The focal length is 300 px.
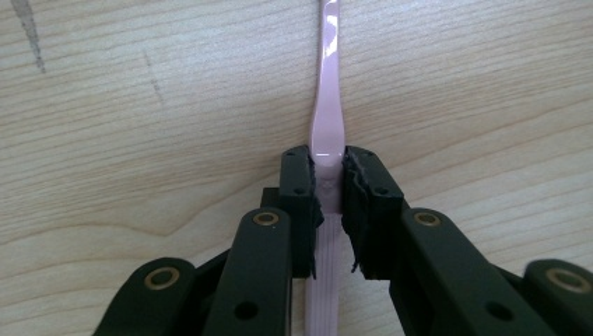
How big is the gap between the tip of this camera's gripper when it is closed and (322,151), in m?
0.022

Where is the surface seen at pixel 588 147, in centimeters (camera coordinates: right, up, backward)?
(10.5, 0.7, -10.9)

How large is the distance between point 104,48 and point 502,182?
147 millimetres

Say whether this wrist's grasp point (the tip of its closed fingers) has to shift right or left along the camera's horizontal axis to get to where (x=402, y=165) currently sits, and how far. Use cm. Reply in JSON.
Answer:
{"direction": "right", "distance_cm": 2.8}

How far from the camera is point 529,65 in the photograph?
0.339ft

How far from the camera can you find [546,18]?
0.330 feet

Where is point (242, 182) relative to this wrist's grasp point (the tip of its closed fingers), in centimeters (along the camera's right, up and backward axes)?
(-2.9, -0.3, 0.2)

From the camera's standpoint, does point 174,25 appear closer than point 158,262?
No

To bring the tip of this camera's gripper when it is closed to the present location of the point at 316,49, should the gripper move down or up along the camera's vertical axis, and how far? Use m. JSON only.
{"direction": "up", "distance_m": 0.042}

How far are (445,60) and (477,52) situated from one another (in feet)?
0.037

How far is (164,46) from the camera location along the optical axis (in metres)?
0.100

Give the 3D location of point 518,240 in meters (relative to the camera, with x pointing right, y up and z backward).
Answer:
(0.085, -0.028, -0.116)

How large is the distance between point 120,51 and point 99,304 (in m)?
0.095

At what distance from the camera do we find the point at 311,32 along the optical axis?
3.95 inches

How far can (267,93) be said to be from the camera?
104mm

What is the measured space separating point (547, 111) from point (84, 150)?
16.4 cm

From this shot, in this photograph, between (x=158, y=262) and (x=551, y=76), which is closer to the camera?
(x=158, y=262)

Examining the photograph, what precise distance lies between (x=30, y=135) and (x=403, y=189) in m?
0.133

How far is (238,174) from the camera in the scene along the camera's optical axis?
109mm

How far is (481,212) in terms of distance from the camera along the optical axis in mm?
113

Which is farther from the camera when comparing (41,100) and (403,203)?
(41,100)

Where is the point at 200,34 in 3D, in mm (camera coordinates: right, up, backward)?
(-32, 44, -100)

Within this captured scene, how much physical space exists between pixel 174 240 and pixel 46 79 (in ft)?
0.228

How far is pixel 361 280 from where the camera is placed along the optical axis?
0.108 meters

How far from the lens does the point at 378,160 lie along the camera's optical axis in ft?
0.284
